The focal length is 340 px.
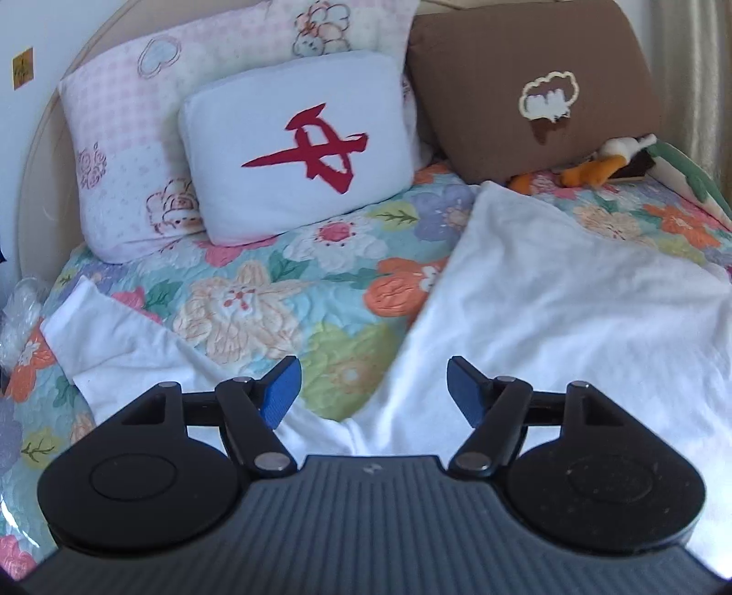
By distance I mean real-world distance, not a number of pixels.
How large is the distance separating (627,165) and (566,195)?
27.9cm

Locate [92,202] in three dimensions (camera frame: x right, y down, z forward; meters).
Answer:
(-0.434, -0.126, 0.391)

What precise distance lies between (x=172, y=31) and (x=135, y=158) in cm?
22.0

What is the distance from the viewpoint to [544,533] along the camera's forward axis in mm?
40

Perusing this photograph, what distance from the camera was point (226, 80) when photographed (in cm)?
38.6

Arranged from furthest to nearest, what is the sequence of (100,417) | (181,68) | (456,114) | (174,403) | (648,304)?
(456,114) > (181,68) > (648,304) > (100,417) > (174,403)

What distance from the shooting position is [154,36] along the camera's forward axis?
1.166 feet

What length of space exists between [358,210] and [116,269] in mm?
389

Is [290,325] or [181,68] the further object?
[181,68]

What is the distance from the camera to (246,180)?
418 mm

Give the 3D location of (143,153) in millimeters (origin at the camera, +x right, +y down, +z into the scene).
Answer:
(-346, -198, 411)

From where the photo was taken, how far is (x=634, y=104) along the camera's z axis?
52.2cm

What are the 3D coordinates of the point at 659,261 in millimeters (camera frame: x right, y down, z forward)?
(441, -34, 381)

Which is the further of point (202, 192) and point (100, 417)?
point (202, 192)

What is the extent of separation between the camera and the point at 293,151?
42.3cm

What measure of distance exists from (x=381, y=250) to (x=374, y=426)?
0.797 ft

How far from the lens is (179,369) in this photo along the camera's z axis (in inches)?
11.69

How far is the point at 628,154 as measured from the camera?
1.812 ft

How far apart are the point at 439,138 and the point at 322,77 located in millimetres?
252

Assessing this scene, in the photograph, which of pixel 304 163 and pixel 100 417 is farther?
pixel 304 163

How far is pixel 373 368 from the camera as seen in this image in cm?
30.9

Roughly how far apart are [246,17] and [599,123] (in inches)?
26.54

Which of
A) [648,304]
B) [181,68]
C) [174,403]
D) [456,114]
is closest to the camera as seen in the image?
[174,403]
